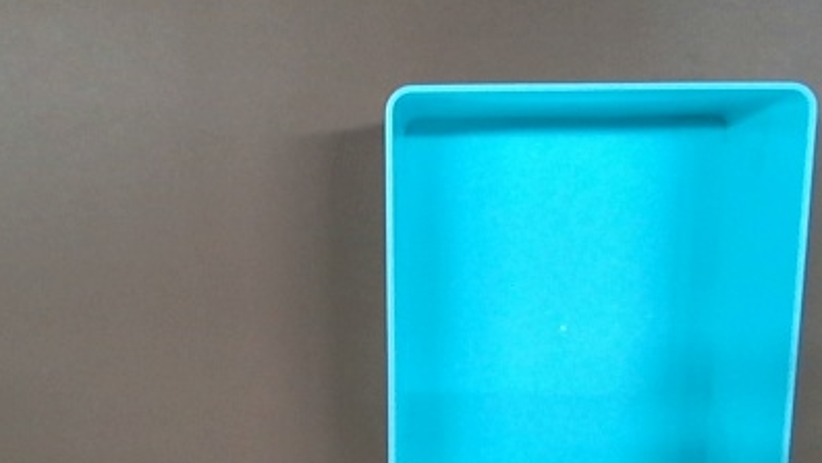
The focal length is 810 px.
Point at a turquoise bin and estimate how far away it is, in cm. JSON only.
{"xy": [596, 241], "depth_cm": 55.0}
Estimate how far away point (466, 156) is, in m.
0.544
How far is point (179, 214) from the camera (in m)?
0.559
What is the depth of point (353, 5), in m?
0.533
